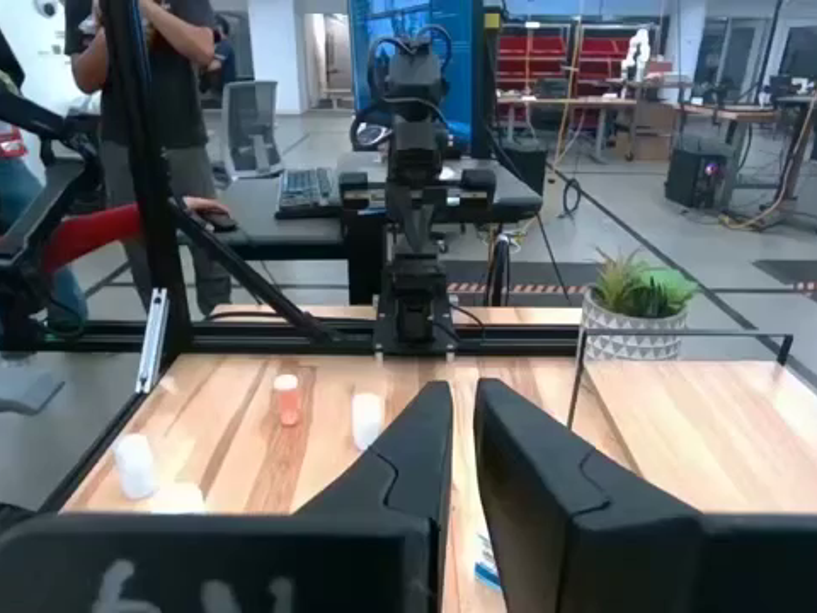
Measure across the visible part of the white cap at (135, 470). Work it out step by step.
Actual size: about 6.7 cm
Opposite edges: (128, 434), (141, 498)
Size in pixels = sqrt((141 - 128)^2 + (498 - 434)^2) = 65 px
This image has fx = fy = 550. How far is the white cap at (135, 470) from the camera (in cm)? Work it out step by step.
Distance = focal length * actual size / size in pixels = 550 * 6.7 / 65 = 56.7 cm
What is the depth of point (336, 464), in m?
0.62
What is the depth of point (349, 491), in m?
0.06
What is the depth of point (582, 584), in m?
0.06
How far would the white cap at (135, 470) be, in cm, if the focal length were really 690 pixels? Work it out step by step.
Distance = focal length * actual size / size in pixels = 690 * 6.7 / 65 = 71.1 cm
